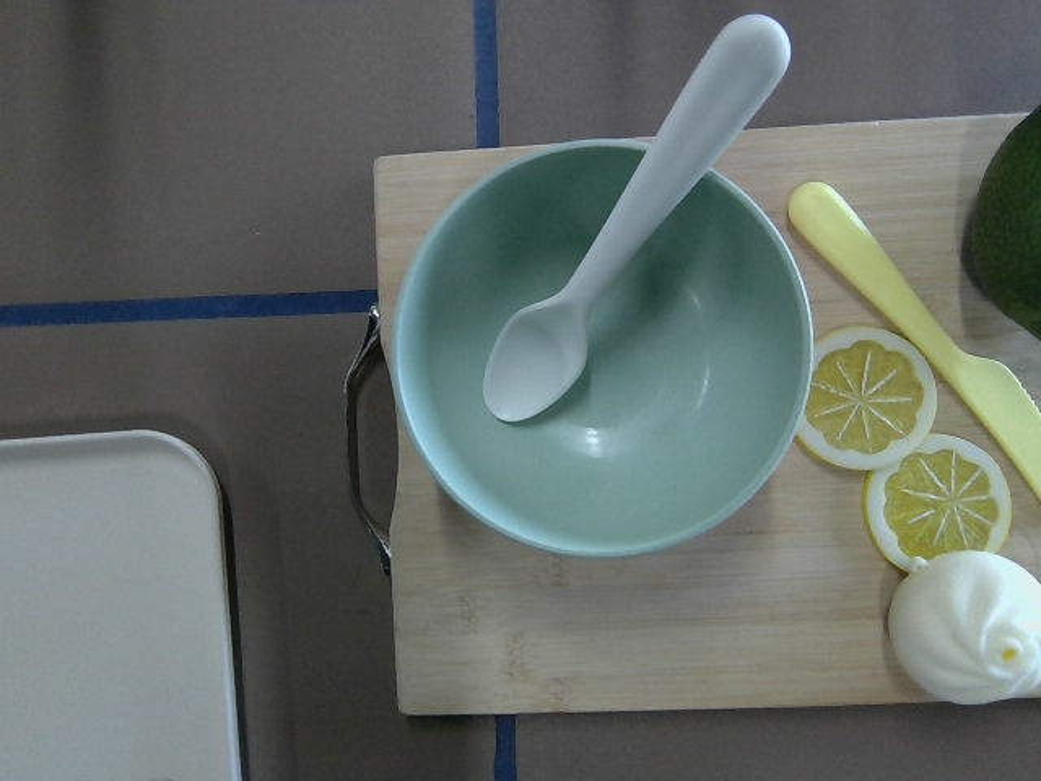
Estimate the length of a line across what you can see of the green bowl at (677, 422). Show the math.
Actual span ≈ 13.4 cm
Edge pixels: (601, 142), (601, 555)
Span in the image = 555 - 142 = 413 px
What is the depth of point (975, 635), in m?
0.273
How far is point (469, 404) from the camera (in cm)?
28.4
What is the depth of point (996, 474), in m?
0.304
